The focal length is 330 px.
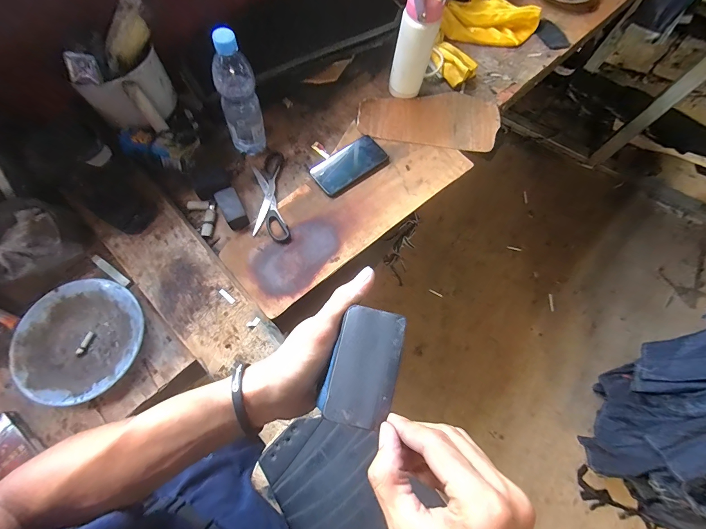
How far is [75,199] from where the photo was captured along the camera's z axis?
0.558 meters

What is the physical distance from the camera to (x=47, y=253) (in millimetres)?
530

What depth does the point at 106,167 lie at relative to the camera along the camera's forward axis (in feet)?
1.921

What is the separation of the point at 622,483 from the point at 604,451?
202 mm

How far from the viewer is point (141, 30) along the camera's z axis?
0.581m

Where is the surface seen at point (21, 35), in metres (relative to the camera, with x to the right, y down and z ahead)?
(-0.564, -0.390, 0.558)

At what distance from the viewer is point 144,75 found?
0.584 metres

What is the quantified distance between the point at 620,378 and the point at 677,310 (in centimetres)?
52.2

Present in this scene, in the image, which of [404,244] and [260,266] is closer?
[260,266]

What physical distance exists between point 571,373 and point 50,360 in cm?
163.2

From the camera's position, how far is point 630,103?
5.407 ft

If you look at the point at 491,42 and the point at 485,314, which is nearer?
the point at 491,42

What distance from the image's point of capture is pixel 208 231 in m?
0.618

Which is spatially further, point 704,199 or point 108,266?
point 704,199

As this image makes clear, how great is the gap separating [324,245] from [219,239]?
198 mm

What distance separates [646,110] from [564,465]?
1473 mm

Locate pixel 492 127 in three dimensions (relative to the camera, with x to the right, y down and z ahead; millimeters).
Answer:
(319, -313, 748)

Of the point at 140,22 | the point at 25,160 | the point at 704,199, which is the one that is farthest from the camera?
the point at 704,199

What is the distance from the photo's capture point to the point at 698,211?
5.118ft

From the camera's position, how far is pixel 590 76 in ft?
5.531

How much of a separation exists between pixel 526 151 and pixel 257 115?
156.5 centimetres

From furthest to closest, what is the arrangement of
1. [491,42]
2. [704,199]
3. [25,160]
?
1. [704,199]
2. [491,42]
3. [25,160]

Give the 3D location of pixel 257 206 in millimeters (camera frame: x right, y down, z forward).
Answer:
(-186, -113, 641)
